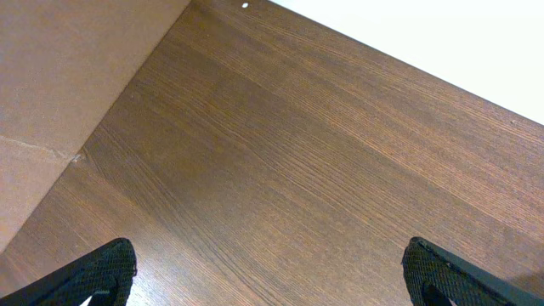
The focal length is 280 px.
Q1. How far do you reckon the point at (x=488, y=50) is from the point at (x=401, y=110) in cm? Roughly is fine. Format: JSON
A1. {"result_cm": 12}

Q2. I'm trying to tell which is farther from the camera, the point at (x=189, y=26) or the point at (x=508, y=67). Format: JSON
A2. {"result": "point at (x=189, y=26)"}

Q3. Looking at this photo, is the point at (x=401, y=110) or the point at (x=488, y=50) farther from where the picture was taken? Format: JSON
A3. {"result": "point at (x=401, y=110)"}

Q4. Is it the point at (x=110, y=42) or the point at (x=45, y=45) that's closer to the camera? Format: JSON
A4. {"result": "point at (x=45, y=45)"}

